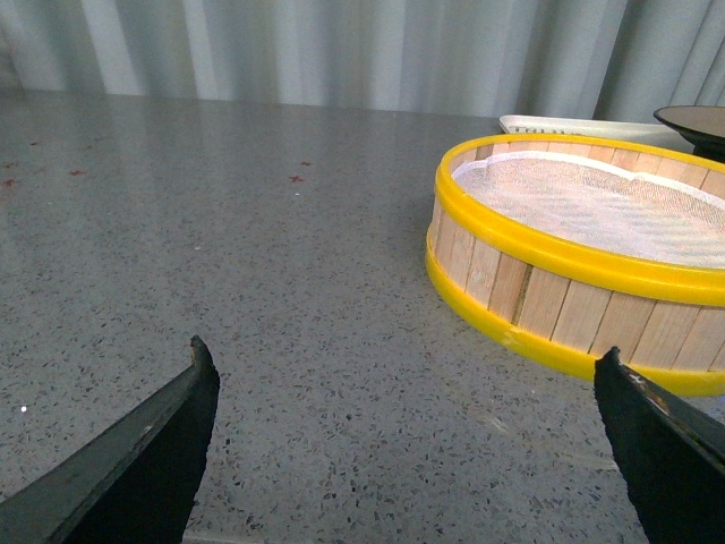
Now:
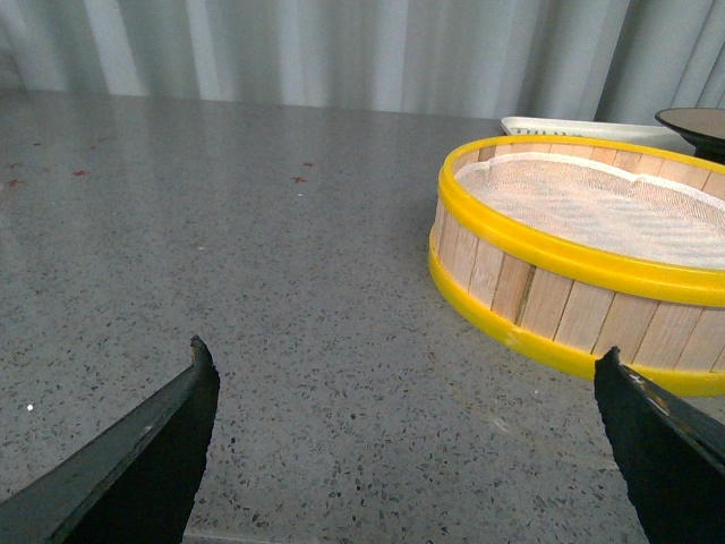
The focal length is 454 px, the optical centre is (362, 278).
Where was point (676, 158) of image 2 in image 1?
[675, 156]
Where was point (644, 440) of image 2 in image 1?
on the gripper
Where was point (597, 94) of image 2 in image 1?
[596, 93]
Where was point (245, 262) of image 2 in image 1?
[241, 262]
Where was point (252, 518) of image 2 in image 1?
[246, 520]
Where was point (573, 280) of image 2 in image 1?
[570, 279]
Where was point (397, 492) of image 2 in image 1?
[392, 493]
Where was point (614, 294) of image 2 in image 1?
[611, 293]
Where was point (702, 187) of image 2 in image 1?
[701, 185]
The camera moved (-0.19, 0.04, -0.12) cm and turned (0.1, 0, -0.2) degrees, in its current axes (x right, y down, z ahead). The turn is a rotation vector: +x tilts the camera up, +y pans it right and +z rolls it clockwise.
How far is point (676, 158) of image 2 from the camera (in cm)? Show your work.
Match in image 1: (675, 156)
Lens distortion: small
With the camera's turn undone = (675, 156) rotated by (-0.1, 0, 0.2) degrees = (675, 158)
Disparity in x = 675 - 676 = -1 px, too small to triangulate
Depth ≈ 33.5 cm
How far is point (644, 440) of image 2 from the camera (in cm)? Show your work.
Match in image 1: it moves with the camera, so can't triangulate
Depth ≈ 8.4 cm
